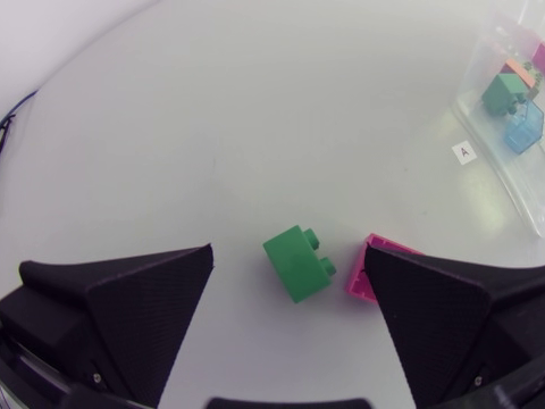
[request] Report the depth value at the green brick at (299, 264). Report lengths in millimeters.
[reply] I'd say 118 mm.
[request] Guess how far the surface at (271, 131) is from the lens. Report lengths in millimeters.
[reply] Around 169 mm.
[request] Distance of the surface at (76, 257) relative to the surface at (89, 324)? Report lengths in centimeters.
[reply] 18.2 cm or so.
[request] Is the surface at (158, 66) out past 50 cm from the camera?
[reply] No.
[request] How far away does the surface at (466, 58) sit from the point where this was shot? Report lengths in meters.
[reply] That's 0.162 m.
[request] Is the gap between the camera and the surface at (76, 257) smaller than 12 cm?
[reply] No.
